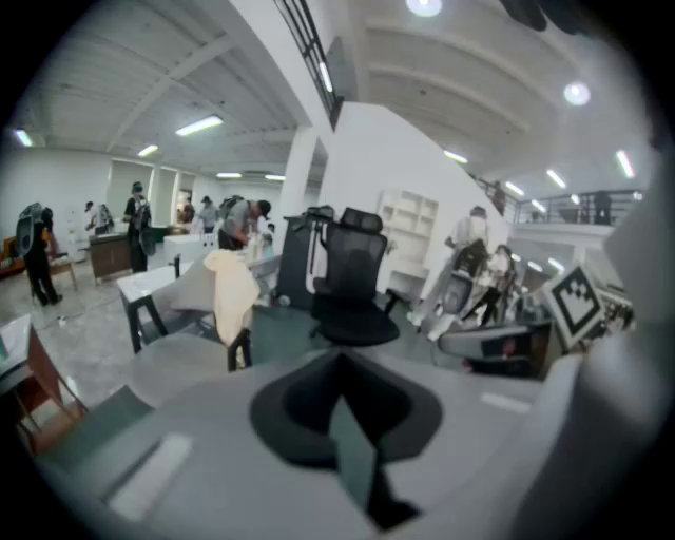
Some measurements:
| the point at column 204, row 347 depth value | 51 cm |
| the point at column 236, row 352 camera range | 38 cm |
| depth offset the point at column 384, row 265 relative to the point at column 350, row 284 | 117 cm |
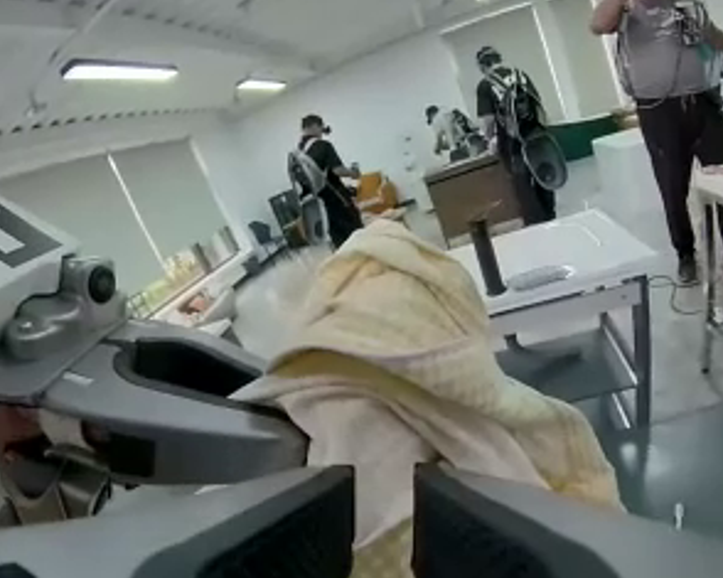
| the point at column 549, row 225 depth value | 98 cm |
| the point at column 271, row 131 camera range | 560 cm |
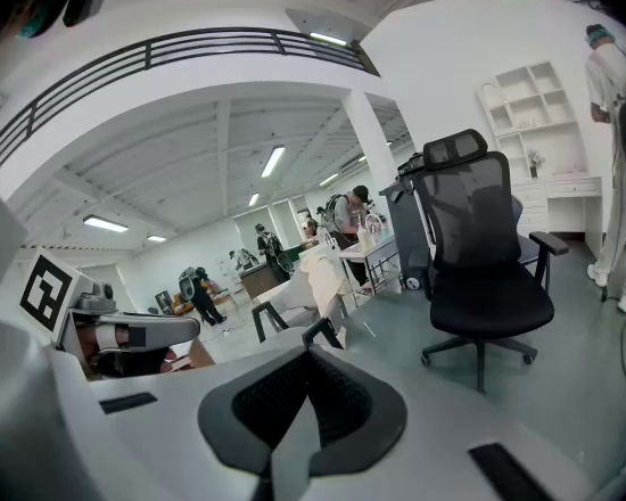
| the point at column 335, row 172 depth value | 545 cm |
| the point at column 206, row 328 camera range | 318 cm |
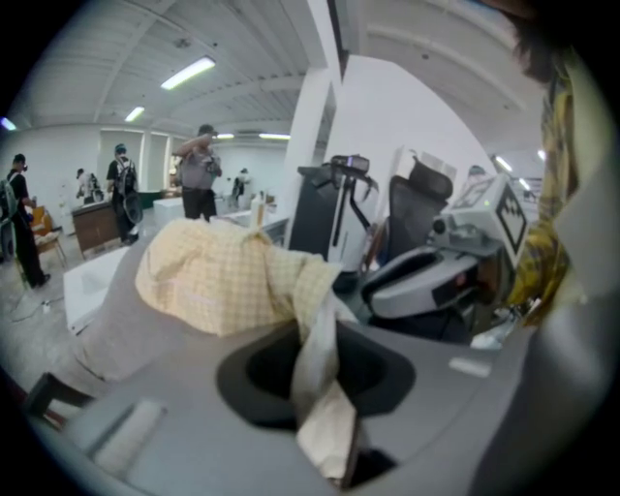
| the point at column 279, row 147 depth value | 421 cm |
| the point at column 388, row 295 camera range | 11 cm |
